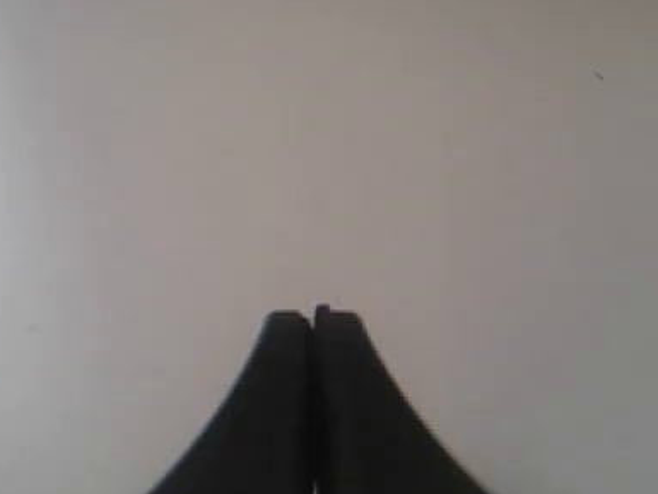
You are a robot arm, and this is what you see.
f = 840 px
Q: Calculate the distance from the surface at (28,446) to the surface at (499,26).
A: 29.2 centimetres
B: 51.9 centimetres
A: A: 29.2 centimetres
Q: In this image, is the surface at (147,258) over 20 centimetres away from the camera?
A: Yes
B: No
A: A: Yes
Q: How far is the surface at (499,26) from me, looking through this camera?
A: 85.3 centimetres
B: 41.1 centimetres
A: B: 41.1 centimetres
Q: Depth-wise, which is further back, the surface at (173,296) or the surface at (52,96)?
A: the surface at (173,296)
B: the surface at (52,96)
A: B: the surface at (52,96)
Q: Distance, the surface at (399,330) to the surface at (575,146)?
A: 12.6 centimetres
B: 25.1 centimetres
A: A: 12.6 centimetres
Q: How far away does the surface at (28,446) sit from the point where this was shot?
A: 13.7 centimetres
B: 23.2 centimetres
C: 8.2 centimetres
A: B: 23.2 centimetres
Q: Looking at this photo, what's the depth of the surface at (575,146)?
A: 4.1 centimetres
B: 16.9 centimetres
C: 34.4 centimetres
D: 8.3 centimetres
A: C: 34.4 centimetres
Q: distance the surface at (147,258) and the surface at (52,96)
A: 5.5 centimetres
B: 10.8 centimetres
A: B: 10.8 centimetres
